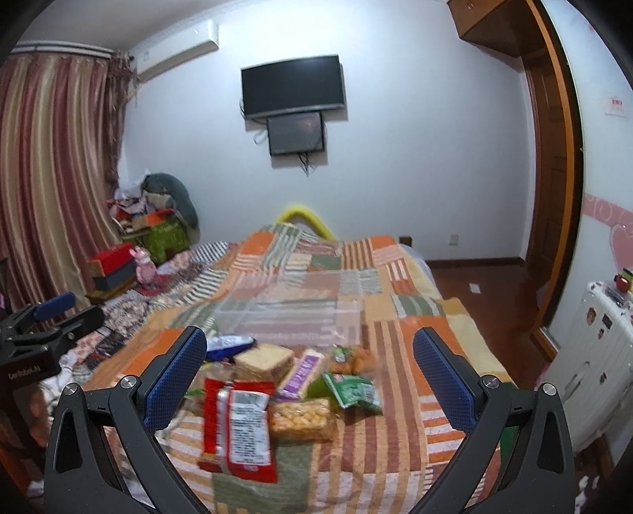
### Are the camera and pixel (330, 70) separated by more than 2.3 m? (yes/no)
no

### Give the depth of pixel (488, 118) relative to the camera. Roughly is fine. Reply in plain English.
I'd estimate 1.3 m.

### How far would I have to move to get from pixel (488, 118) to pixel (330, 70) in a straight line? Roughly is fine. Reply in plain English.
1.3 m or so.

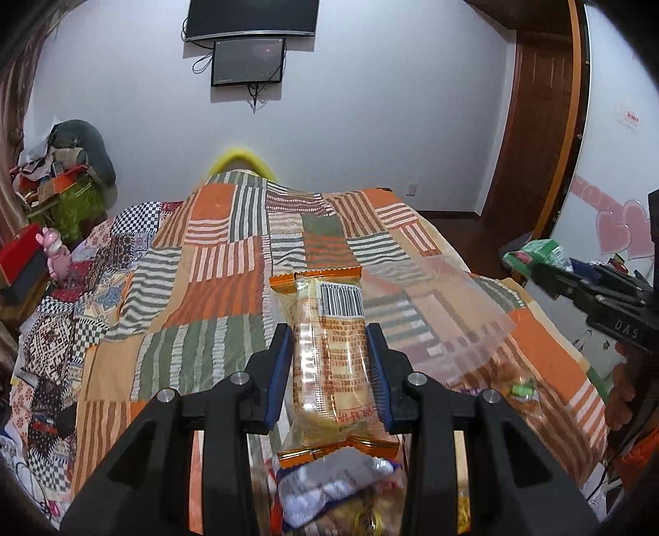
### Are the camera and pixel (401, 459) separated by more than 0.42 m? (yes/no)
no

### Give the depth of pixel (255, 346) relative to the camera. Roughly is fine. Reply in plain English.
I'd estimate 0.3 m.

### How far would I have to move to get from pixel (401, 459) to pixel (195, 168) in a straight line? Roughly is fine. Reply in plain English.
1.6 m or so.

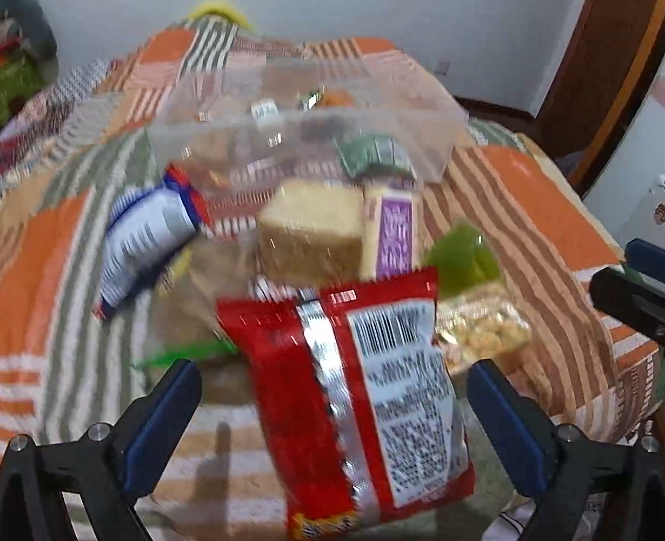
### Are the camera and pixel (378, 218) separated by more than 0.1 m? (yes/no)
yes

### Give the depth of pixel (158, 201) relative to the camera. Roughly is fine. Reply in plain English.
I'd estimate 0.2 m.

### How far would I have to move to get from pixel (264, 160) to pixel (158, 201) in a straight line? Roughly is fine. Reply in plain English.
0.1 m or so.

